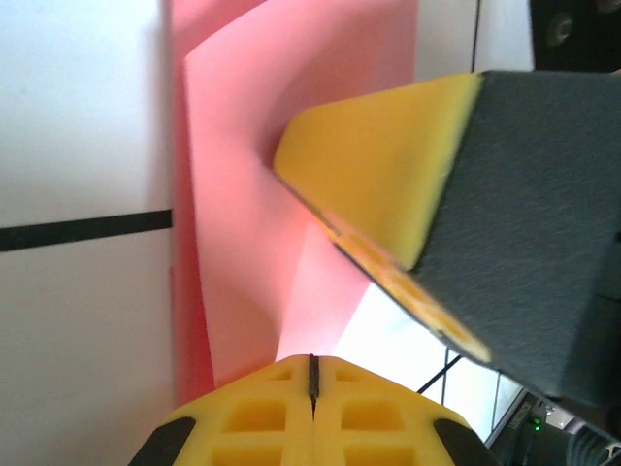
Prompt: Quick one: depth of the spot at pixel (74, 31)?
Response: Around 6.3 cm

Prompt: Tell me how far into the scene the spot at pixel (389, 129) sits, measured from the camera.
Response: Around 6.8 cm

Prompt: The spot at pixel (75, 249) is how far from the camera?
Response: Around 6.8 cm

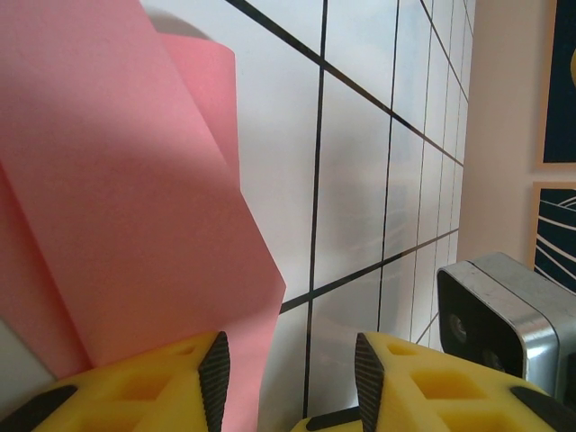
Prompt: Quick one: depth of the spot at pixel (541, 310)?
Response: Around 9.5 cm

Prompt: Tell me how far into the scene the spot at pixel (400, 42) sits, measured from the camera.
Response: Around 23.8 cm

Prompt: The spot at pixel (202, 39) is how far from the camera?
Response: Around 9.4 cm

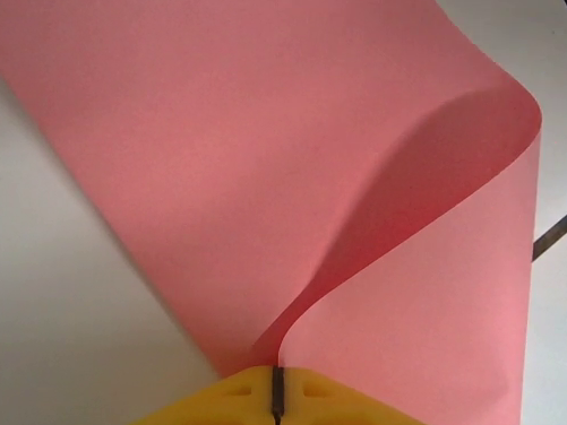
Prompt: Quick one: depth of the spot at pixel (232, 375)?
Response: Around 8.5 cm

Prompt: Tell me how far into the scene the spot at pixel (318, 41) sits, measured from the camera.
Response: Around 10.2 cm

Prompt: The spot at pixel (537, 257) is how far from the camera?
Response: Around 11.9 cm

